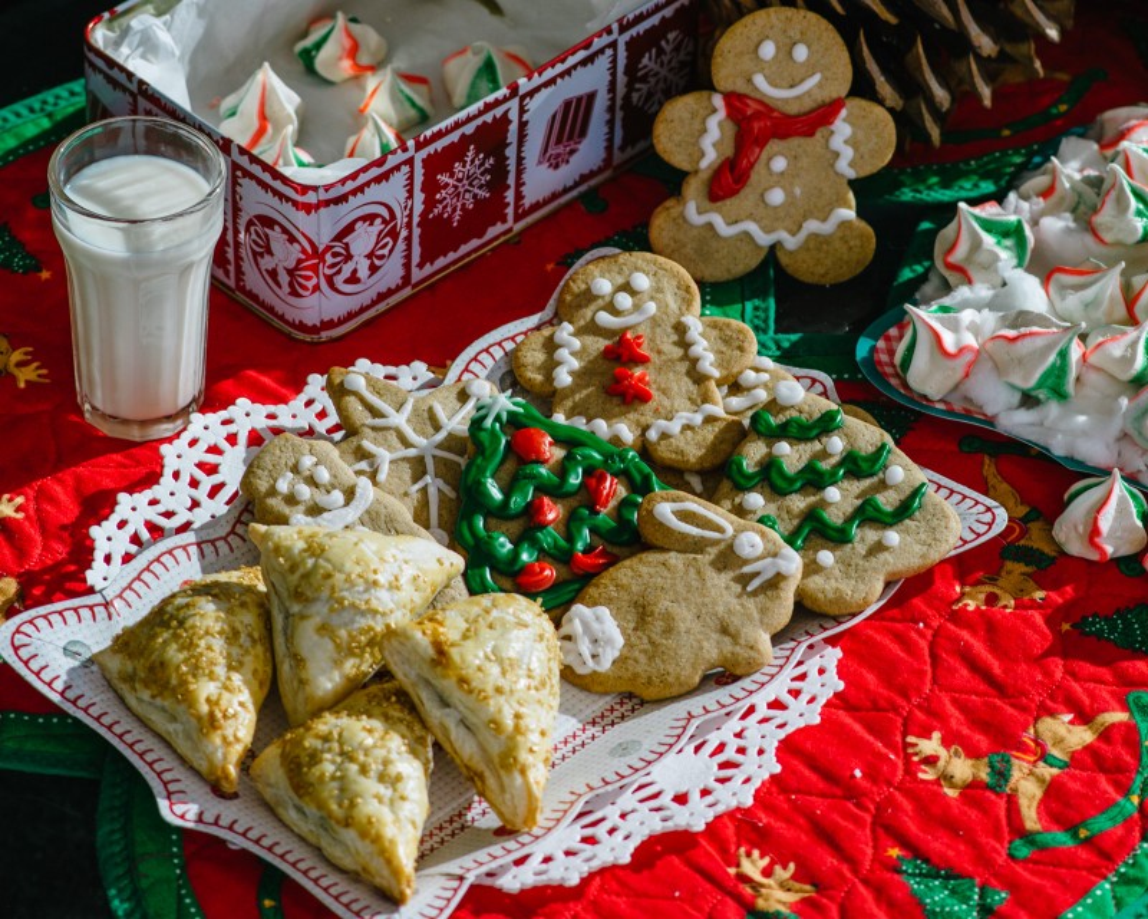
The baked shortbread cookie at (834, 497) has a depth from the camera of 34.1 inches.
Based on the photo, the length of the drinking glass at (137, 267) is estimated at 4.5 inches.
The camera is separated from the drinking glass at (137, 267) by 33.0 inches.
The span of the decorated sugar cookie at (771, 157) from edge to edge is 3.5 inches.
The bunny-shaped cookie at (682, 603) and the decorated sugar cookie at (771, 157) differ in depth, and the closer of them is the bunny-shaped cookie.
